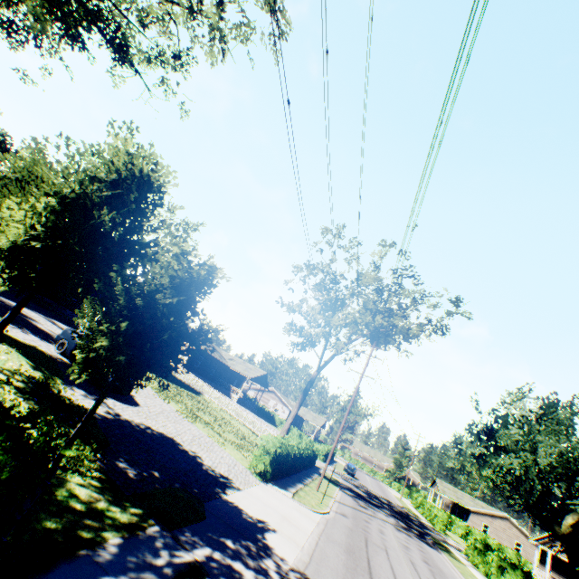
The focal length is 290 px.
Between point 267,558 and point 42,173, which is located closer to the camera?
point 267,558

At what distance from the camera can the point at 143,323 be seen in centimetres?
755

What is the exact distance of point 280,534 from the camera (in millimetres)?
10078

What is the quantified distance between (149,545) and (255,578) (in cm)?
282

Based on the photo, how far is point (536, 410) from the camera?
20.0 metres

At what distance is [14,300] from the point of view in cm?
1859

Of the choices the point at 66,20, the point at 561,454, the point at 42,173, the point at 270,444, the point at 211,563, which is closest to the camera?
the point at 66,20

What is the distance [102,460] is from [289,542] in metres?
6.73

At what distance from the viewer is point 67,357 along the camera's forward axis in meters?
14.5

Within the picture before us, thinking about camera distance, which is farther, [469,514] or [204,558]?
[469,514]

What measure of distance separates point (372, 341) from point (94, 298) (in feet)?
92.7

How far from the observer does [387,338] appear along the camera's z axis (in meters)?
24.4

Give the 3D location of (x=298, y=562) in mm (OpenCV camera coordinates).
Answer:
(294, 8428, 8945)

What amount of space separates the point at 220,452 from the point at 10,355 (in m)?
10.5

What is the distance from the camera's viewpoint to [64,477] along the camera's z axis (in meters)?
6.71

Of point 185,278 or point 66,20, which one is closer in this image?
point 66,20

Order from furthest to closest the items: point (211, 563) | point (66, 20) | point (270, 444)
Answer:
point (270, 444) → point (211, 563) → point (66, 20)

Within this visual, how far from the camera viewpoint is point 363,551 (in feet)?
43.7

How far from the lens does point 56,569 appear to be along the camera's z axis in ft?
14.5

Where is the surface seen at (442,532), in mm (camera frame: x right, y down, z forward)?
(20045, 31753, 37844)

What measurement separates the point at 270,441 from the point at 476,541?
83.1 feet

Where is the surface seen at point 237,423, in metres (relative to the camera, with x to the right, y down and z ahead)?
(-5.23, 13.50, 29.09)

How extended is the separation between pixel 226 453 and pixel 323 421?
5766 cm
